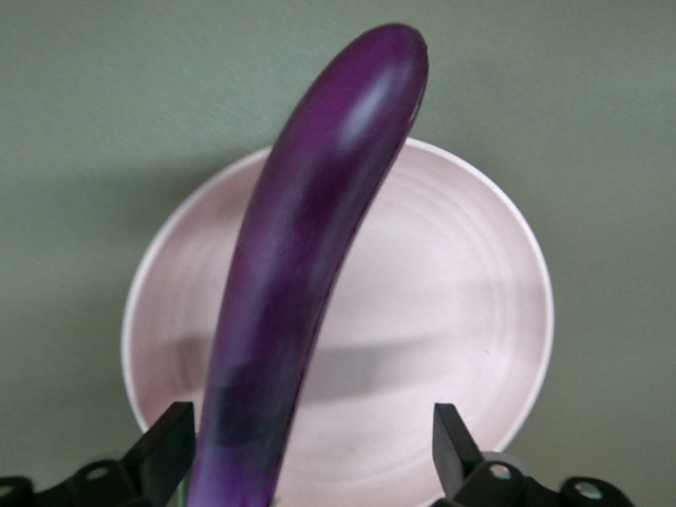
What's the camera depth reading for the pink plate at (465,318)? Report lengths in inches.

around 8.0 in

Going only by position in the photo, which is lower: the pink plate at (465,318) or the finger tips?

the finger tips

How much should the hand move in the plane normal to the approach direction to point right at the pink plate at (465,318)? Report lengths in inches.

right by 2.8 in / up by 1.1 in

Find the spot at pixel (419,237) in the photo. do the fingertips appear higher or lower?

lower

